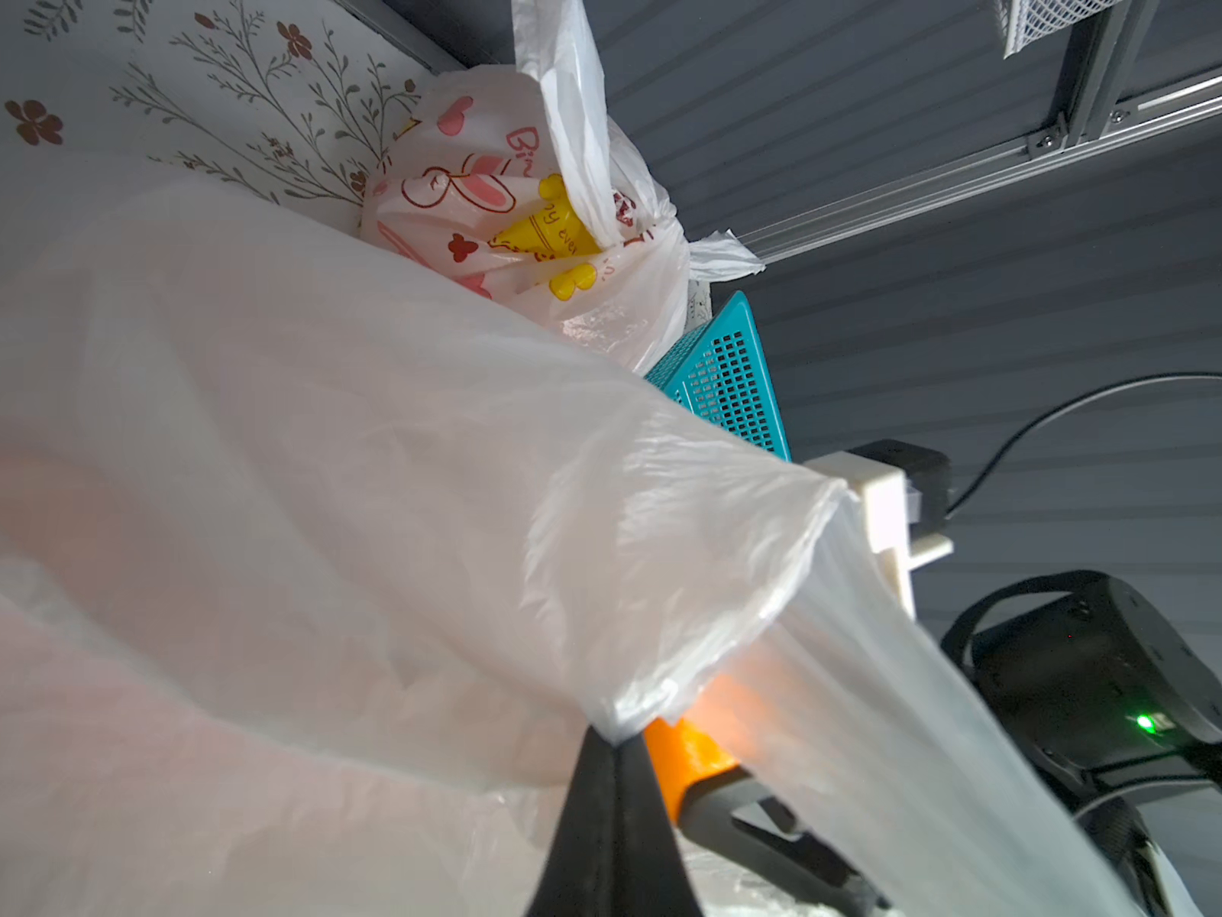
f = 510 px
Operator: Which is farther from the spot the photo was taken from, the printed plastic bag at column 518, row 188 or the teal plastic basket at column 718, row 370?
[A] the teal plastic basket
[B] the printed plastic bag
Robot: A
